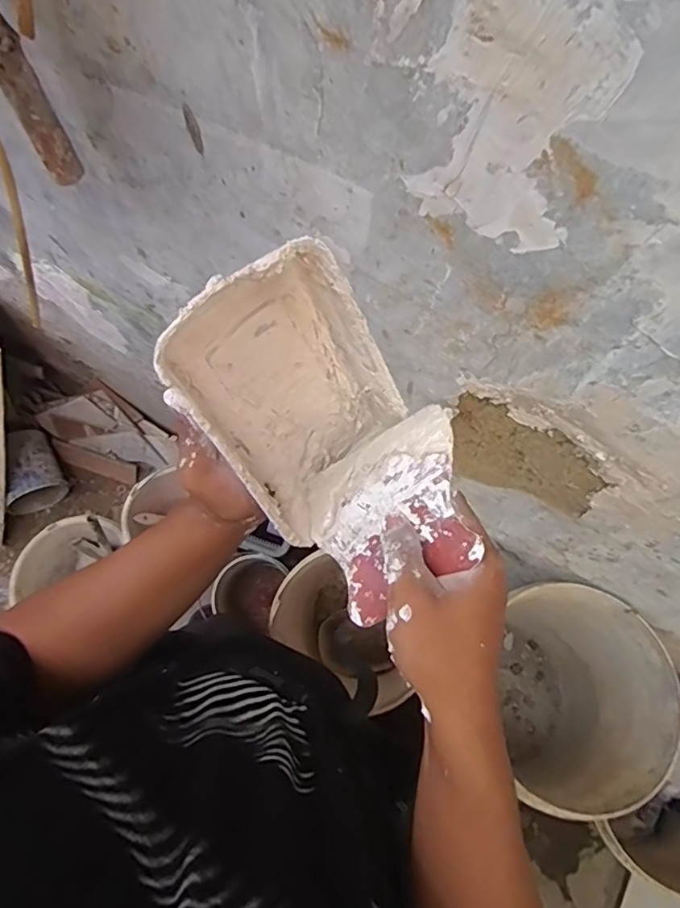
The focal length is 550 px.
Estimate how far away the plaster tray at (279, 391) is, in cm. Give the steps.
Edge pixels: (306, 237), (295, 545)
True span ~ 18.6 cm
Apparent span = sqrt((306 - 295)**2 + (545 - 237)**2) = 308 px
Depth = focal length * true span / apparent span = 550 * 18.6 / 308 = 33.2 cm
